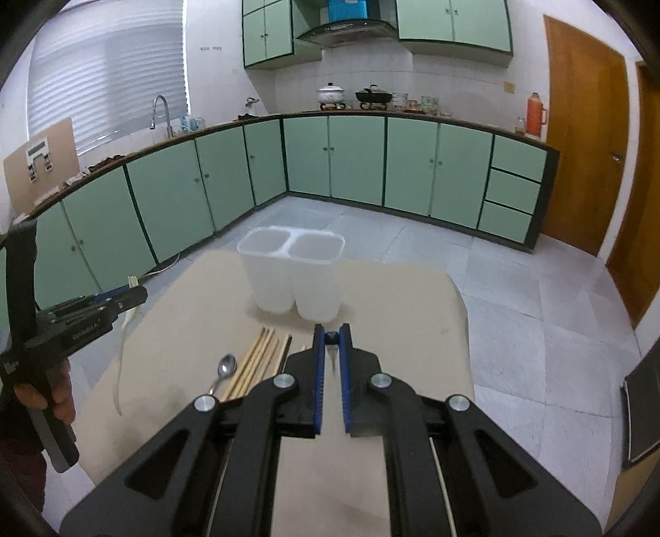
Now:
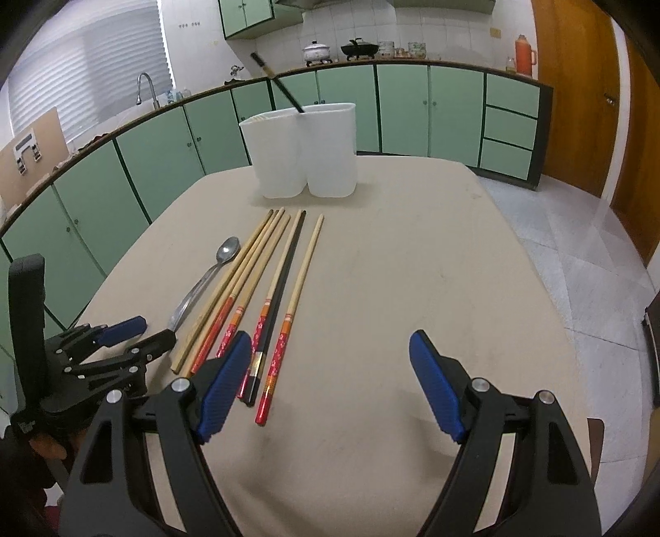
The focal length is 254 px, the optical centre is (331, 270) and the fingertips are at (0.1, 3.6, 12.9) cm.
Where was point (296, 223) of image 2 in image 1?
[282, 350]
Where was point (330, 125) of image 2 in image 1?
[316, 270]
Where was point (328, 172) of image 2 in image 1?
[313, 304]
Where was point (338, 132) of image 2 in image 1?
[323, 274]
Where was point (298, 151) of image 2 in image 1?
[288, 281]
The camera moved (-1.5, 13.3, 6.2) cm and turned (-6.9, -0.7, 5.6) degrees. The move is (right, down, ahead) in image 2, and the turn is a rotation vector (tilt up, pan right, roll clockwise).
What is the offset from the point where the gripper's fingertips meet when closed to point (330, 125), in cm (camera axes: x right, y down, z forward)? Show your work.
Match in image 1: (316, 270)
Lens distortion: too large to triangulate
Depth by eye ≈ 26.0 cm
Right of the camera ≈ -0.1 cm
Down from the camera ≈ -16.8 cm
From the fingertips = (right, down, depth) - fingertips = (-0.1, -16.8, 26.0) - (0.1, 3.6, 12.9) = (-0.2, -20.4, 13.1) cm
Between the fingers? no
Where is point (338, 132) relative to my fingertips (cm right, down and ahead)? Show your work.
Match in image 1: (323, 274)
Lens distortion: too large to triangulate
Depth by eye ≈ 26.9 cm
Right of the camera ≈ 0.9 cm
Down from the camera ≈ -16.3 cm
From the fingertips = (right, down, depth) - fingertips = (0.9, -16.3, 26.9) - (0.1, 3.6, 12.9) = (0.8, -19.9, 14.0) cm
Between the fingers? no
